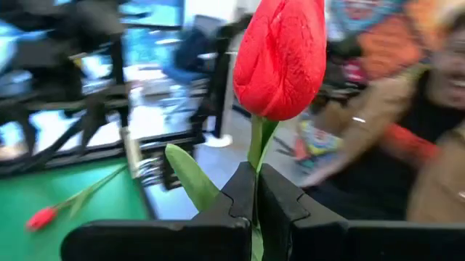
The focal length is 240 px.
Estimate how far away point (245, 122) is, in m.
2.963
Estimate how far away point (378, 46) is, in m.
1.480
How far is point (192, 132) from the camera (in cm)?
86.3
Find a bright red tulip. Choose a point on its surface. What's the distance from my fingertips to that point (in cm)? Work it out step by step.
Where the fingertips would meet: pixel (256, 174), depth ≈ 11.0 cm
Bright red tulip: pixel (280, 59), depth ≈ 8.8 cm
Ahead = object depth - fingertip depth = 8.8 - 11.0 = -2.2 cm
Right of the fingertips ≈ 0.7 cm
Down from the fingertips ≈ -4.7 cm
Distance = √(ahead² + right² + down²) = √((-2.2)² + 0.7² + (-4.7)²) = 5.2 cm
